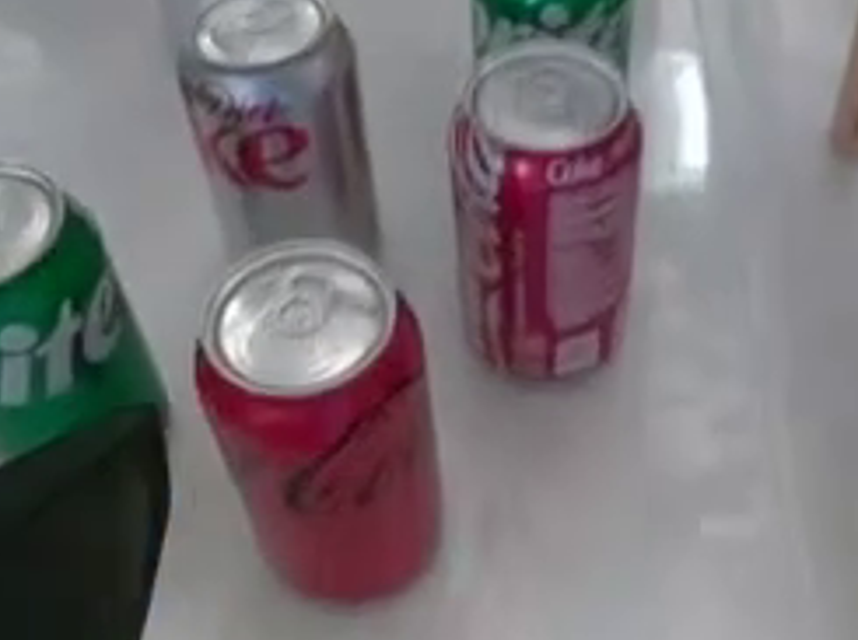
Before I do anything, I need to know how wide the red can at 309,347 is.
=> 0.061 meters.
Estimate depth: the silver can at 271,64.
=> 0.392 meters.
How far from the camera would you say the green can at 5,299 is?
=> 0.333 meters.
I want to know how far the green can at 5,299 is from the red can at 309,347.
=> 0.097 meters.
